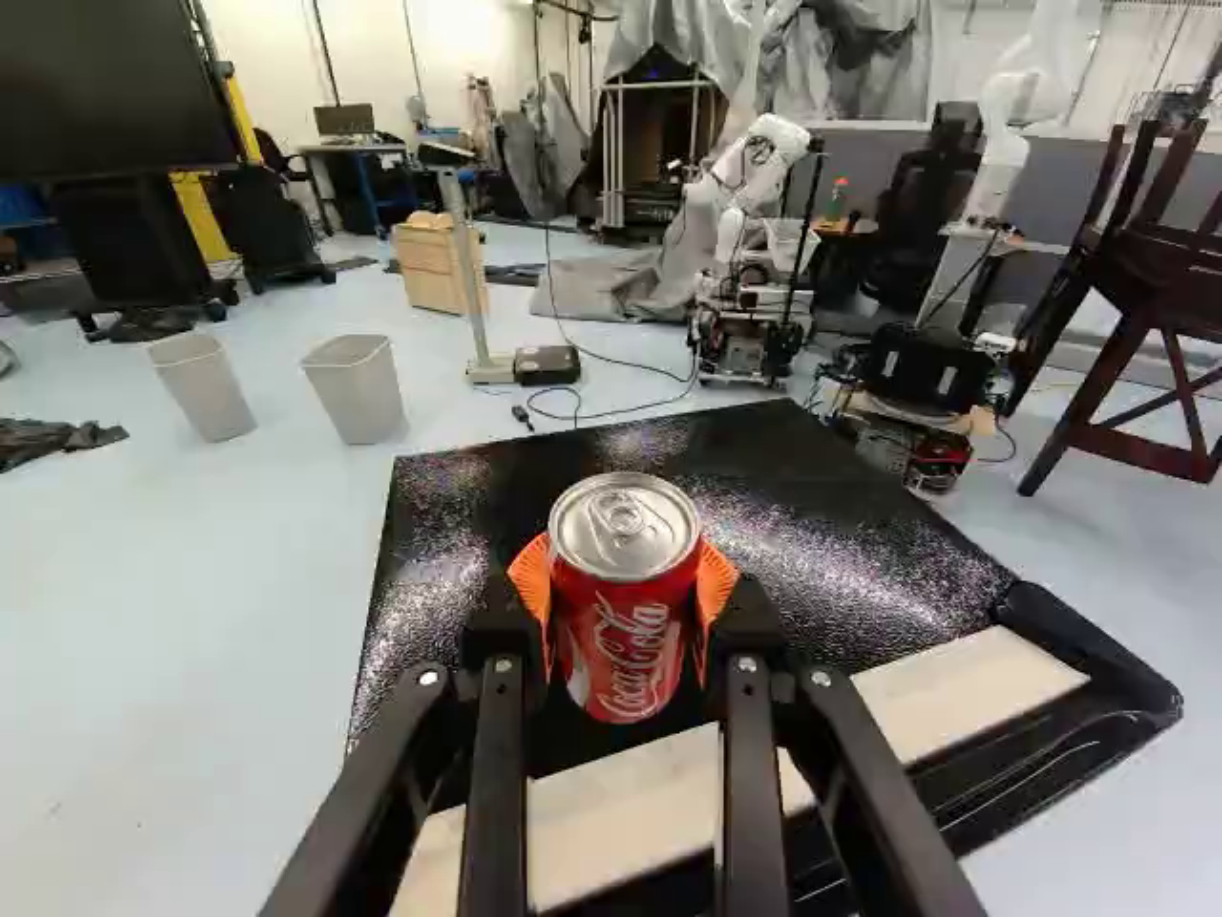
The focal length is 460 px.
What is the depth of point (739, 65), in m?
3.771
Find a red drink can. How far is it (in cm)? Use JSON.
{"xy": [621, 526], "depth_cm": 17.8}
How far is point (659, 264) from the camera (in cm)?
327.6
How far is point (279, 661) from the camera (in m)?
1.113
